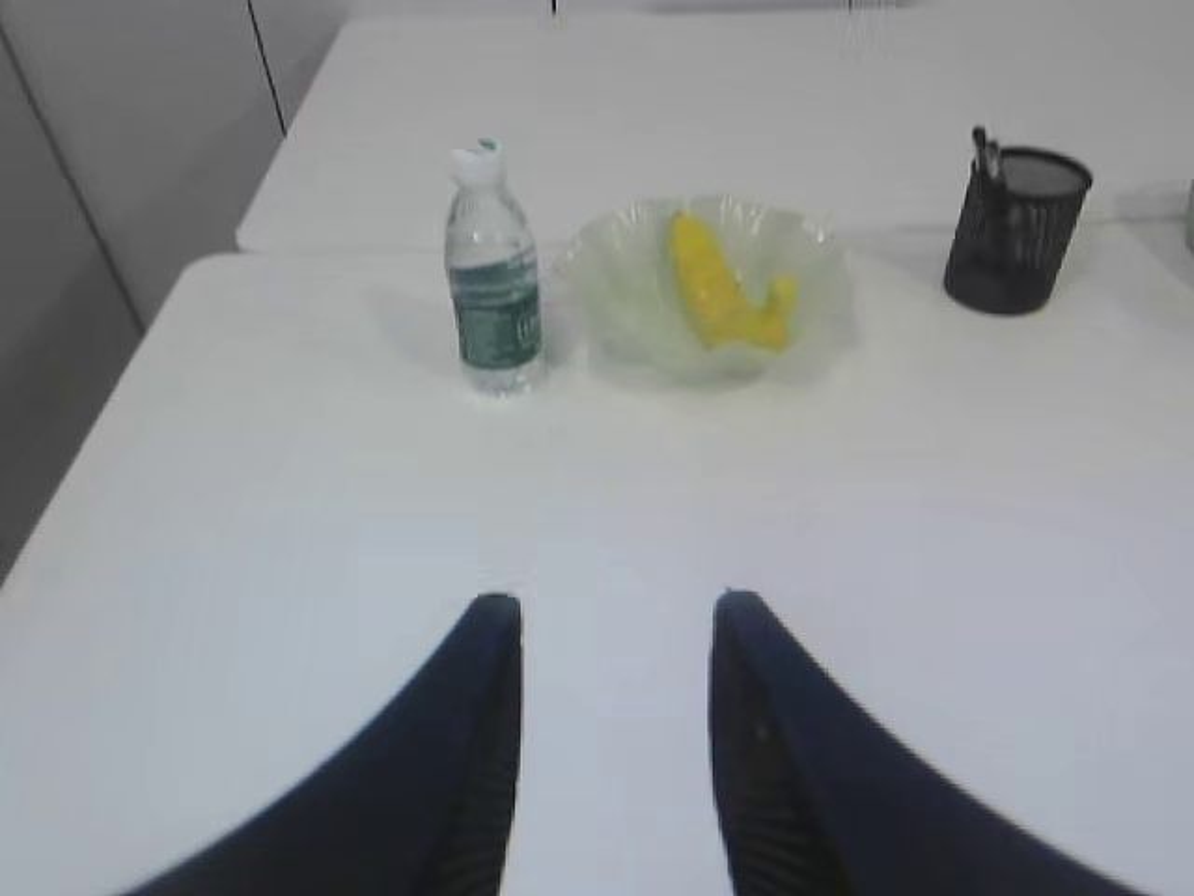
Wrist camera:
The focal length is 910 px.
Question: What's the actual width across the pen holder at pixel <1017, 219>? Use a full sentence.
Answer: Width-wise, the pen holder at pixel <1017, 219> comes in at 7.7 cm.

Question: Along the viewing direction, how far away is the bottle cap? Use a full sentence.
Answer: The bottle cap lies at roughly 54.2 cm from the camera.

Question: So how long's the pen holder at pixel <1017, 219>? Use a full sentence.
Answer: Judging from the image, the pen holder at pixel <1017, 219> is about 12.6 cm long.

